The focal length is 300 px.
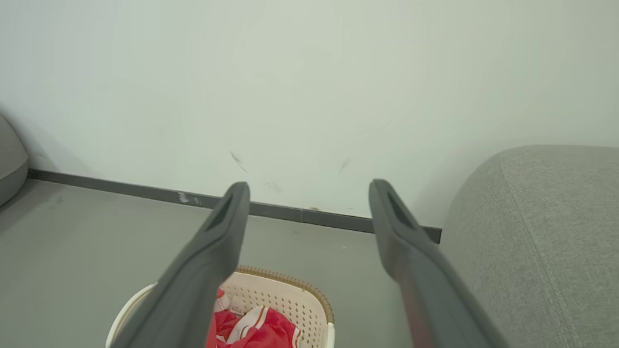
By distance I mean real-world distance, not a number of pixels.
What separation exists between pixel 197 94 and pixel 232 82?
97 millimetres

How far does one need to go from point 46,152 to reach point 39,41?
1.347ft

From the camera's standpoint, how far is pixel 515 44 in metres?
0.45

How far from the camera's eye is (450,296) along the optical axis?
67 millimetres

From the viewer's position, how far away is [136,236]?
76.8 centimetres

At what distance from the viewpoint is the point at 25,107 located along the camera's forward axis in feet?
2.69

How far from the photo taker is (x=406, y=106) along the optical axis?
1.791 feet

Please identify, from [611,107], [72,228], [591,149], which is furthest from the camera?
[72,228]

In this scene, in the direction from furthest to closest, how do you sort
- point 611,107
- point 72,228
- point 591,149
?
point 72,228, point 611,107, point 591,149

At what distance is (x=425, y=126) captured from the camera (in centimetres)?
55.9

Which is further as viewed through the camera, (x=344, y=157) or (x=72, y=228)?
(x=72, y=228)

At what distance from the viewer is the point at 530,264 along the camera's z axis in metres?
0.28

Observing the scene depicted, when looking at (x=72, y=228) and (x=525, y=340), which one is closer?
(x=525, y=340)

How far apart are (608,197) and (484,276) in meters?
0.14

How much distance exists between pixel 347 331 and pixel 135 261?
51.3cm

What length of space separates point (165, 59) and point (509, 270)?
67.6cm

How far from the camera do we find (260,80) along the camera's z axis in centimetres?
59.3

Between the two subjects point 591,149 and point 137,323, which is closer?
point 137,323

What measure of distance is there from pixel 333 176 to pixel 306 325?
1.023ft

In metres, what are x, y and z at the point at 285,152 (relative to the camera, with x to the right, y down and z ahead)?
(-0.053, -0.048, 0.677)

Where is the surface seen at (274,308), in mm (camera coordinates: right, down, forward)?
(-60, 232, 518)

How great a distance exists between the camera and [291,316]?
512 mm

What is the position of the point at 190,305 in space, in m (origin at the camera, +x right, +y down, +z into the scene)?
(-0.026, 0.029, 0.066)
